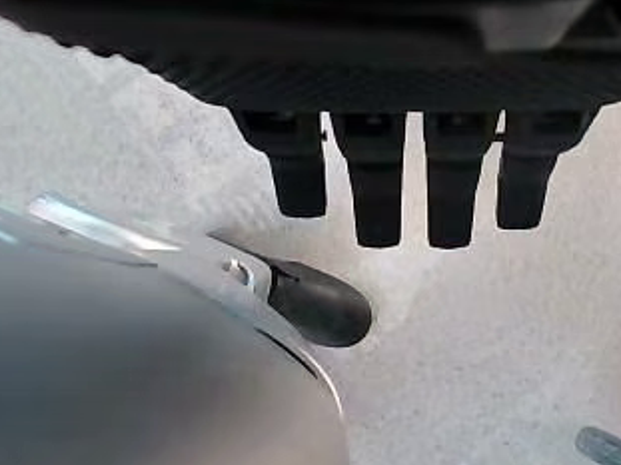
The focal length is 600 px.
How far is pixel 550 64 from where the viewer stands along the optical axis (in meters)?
0.06

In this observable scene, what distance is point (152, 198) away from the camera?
588 mm

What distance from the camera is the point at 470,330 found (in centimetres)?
58.0

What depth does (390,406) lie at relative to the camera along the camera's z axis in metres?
0.58

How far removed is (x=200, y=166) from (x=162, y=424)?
0.44 m

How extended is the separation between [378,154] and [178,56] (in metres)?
0.07

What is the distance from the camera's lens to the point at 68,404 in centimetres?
16.1

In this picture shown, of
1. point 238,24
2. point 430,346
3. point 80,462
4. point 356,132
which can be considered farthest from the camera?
point 430,346

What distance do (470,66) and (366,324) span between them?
51.4cm

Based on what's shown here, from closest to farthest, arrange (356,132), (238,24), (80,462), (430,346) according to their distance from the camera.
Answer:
1. (238,24)
2. (356,132)
3. (80,462)
4. (430,346)

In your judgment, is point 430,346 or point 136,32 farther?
point 430,346

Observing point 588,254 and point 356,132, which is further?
point 588,254

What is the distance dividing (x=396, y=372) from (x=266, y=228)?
0.19 metres

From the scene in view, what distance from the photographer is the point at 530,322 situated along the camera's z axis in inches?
22.82

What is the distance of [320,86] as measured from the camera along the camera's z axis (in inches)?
2.95

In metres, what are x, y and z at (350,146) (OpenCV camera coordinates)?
(0.009, -0.018, 0.129)

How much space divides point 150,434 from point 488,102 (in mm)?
130

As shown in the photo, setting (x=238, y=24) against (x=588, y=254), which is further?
(x=588, y=254)

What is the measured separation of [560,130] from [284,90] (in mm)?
60

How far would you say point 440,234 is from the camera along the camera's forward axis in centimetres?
15.8

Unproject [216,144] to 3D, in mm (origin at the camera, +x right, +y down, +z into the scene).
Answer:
(-82, -79, 591)

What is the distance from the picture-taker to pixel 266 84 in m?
0.07

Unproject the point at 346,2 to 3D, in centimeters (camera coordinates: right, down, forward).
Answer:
(0.3, -1.9, 5.4)
